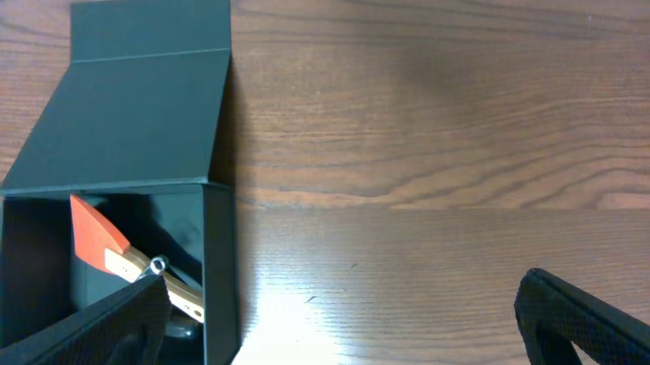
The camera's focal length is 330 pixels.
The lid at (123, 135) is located 319 mm from the end effector's fingertips.
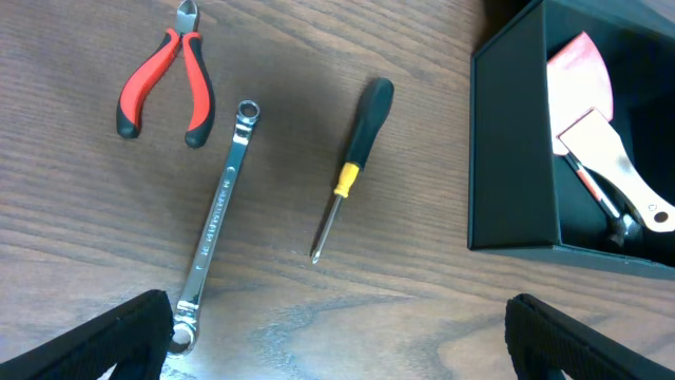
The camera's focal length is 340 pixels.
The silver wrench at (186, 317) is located 147 mm from the end effector's fingertips.
